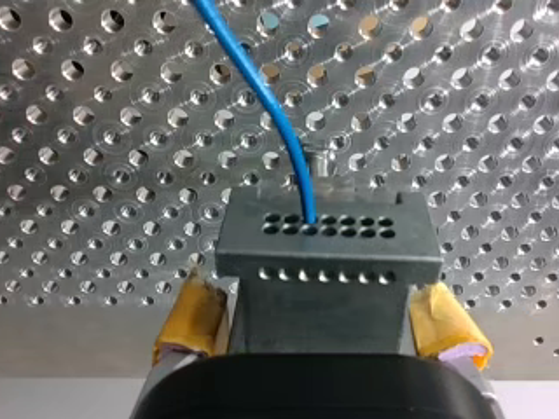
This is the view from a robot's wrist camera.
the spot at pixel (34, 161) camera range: 25.1 cm
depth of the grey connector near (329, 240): 12.3 cm
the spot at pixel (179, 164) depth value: 25.0 cm
